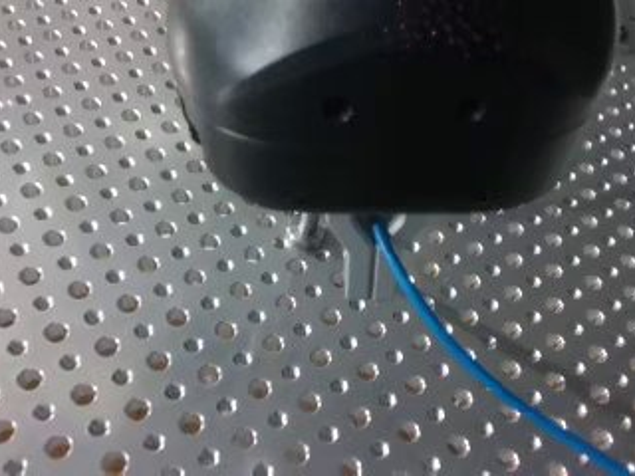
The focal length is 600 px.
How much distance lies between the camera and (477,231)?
0.299 meters

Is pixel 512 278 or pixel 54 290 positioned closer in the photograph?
pixel 54 290

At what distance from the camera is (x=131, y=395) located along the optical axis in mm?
222

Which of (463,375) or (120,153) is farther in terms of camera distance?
(120,153)

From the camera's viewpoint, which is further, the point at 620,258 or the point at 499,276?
the point at 620,258

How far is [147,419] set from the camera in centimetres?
21.8

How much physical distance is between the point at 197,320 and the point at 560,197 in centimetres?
20.4

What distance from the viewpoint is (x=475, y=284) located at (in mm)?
284

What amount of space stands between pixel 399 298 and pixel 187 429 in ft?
0.349

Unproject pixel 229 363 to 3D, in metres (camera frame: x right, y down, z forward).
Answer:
(-0.035, 0.050, 0.236)

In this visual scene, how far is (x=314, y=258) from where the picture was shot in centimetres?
27.3

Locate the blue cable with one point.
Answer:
[489, 381]

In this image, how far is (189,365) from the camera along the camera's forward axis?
23.3 centimetres

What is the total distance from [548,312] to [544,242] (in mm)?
41

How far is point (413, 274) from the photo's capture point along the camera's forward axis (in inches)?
10.89

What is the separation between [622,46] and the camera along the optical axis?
1.386 feet

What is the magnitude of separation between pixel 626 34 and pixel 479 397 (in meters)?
0.321

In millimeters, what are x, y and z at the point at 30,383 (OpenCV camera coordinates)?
(-104, 53, 219)
